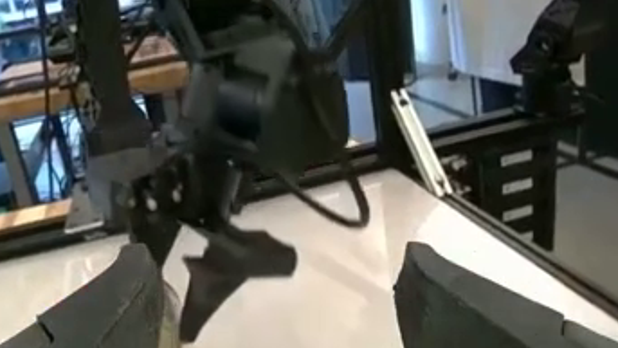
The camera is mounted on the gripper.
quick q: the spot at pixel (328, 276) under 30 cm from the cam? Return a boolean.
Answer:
false
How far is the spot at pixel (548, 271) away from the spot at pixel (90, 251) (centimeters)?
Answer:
About 49.2 cm, straight-line.
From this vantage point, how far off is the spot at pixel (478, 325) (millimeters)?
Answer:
It's 81 mm away.
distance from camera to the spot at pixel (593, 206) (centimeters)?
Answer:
About 245.1 cm.
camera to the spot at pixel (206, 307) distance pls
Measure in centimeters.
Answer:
It's roughly 40.9 cm from the lens.
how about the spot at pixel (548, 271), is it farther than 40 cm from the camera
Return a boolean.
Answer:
true
